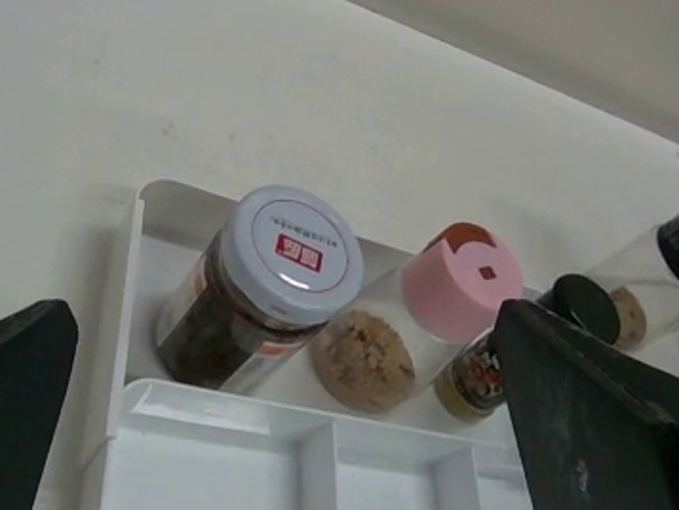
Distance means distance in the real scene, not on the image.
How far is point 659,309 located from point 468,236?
213mm

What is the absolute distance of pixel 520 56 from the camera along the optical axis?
739 mm

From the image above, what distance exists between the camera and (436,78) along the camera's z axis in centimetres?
62.7

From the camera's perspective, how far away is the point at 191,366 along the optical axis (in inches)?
13.15

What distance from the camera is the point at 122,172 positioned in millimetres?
402

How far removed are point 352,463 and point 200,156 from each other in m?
0.196

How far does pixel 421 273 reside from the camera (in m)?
0.339

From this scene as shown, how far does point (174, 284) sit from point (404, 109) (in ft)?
0.890

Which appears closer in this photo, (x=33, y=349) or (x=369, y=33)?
(x=33, y=349)

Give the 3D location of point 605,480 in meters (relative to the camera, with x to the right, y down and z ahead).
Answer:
(0.034, 0.029, 0.098)

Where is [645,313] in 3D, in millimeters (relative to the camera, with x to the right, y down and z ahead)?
(201, 38, 496)

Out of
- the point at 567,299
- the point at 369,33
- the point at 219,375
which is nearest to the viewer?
the point at 219,375

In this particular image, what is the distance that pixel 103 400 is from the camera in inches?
11.73

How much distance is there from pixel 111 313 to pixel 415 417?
0.587ft

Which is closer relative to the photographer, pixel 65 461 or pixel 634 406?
pixel 634 406

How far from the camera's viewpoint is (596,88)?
0.780 meters

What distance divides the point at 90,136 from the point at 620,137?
54.7cm

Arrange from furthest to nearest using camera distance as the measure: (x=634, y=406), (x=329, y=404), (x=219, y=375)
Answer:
(x=329, y=404) > (x=219, y=375) > (x=634, y=406)

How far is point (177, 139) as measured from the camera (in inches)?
17.16

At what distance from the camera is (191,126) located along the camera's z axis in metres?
0.448

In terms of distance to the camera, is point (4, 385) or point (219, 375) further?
point (219, 375)

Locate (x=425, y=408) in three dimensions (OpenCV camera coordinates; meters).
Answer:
(0.047, 0.086, 0.421)

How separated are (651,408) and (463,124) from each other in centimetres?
53.9
